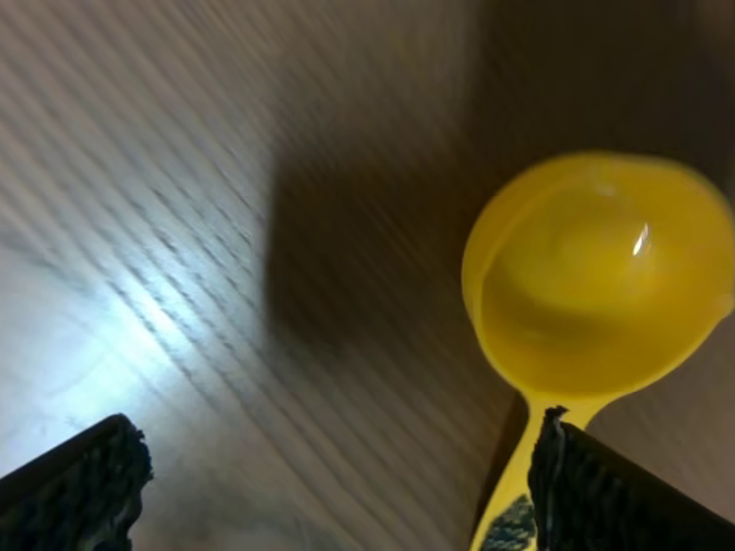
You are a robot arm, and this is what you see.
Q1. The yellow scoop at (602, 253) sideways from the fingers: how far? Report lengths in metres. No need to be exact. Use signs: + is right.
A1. 0.07

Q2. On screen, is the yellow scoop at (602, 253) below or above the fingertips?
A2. above

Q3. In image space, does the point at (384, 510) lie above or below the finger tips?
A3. below

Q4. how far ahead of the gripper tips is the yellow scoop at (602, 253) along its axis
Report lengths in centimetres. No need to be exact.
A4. 6

